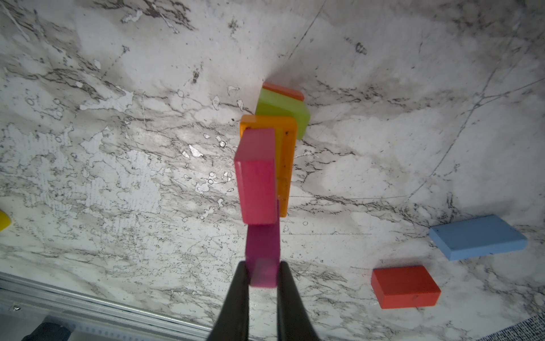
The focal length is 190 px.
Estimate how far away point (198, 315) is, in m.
0.311
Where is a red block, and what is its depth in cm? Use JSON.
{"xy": [405, 286], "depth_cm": 21.8}
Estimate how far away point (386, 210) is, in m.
0.193
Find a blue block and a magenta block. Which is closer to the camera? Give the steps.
Blue block: pixel (477, 236), depth ≈ 18.1 cm
Magenta block: pixel (262, 251), depth ≈ 8.2 cm
Depths: 8.2 < 18.1
Closer: magenta block
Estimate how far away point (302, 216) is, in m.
0.201
